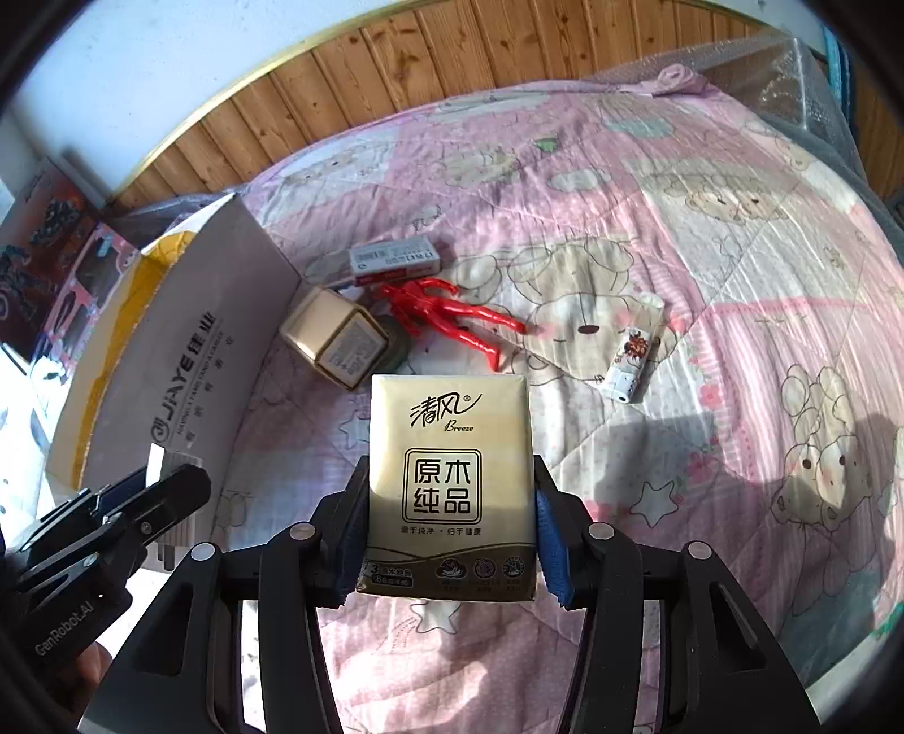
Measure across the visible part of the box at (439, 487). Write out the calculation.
True size: about 4.8 cm
Edges: (370, 487), (533, 488)
Size in the image = sqrt((533 - 370)^2 + (488 - 487)^2) = 163 px
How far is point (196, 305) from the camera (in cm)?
21.0
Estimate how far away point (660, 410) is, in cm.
17.2
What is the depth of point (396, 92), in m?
0.459
